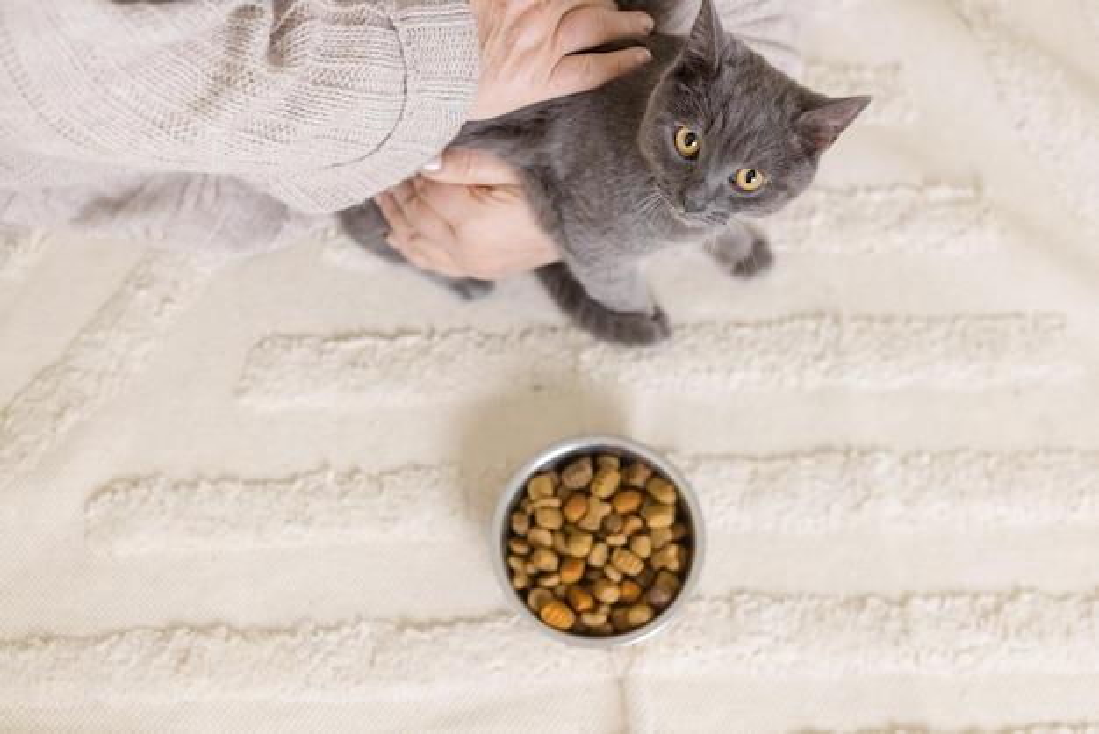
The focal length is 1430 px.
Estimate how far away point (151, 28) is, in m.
0.68
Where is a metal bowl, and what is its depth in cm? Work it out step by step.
Position in the image: (562, 459)
Edge pixels: (504, 490), (697, 576)
Span in pixels = sqrt((697 - 504)^2 + (576 - 490)^2) = 211 px
Real span: about 13.8 cm
Distance = focal length * real span / span in pixels = 1430 * 13.8 / 211 = 93.5 cm
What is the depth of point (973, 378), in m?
1.00
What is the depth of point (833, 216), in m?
1.03
